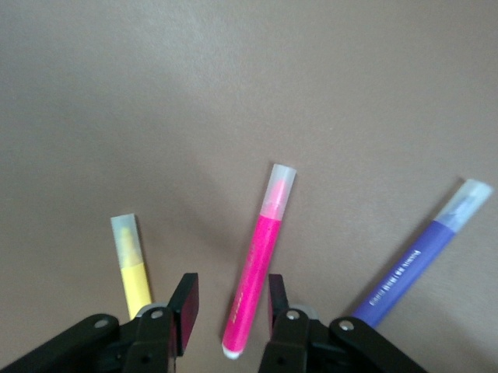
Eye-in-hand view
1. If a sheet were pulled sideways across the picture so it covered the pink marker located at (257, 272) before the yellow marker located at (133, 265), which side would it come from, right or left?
Right
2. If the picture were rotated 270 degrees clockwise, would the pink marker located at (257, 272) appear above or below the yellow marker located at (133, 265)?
Above
